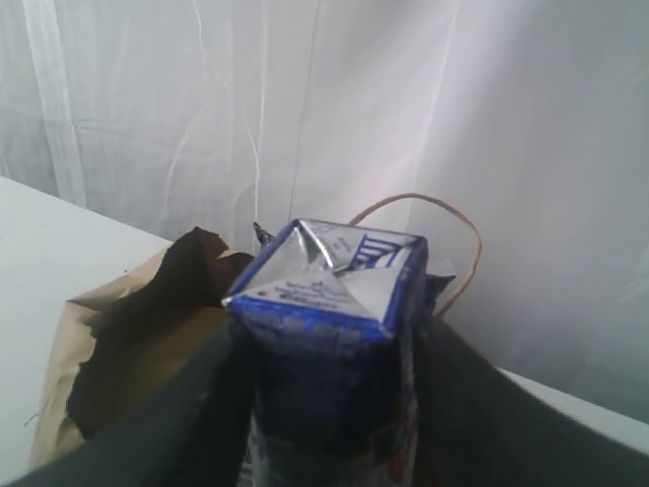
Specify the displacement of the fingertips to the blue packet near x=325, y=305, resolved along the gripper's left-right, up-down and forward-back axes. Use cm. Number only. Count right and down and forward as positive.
(0.1, -2.0, -1.1)
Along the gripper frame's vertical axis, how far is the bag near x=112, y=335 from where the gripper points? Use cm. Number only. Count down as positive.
5.0
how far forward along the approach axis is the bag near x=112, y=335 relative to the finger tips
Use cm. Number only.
8.7
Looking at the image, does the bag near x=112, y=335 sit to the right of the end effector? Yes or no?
No
